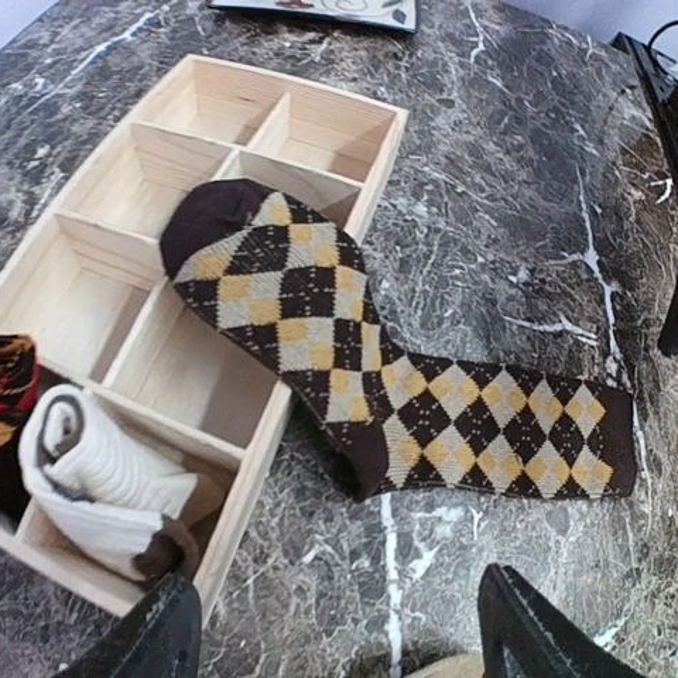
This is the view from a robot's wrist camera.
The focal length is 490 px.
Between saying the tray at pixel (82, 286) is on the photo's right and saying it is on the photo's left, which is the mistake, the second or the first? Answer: the first
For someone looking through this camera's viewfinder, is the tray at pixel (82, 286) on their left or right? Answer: left
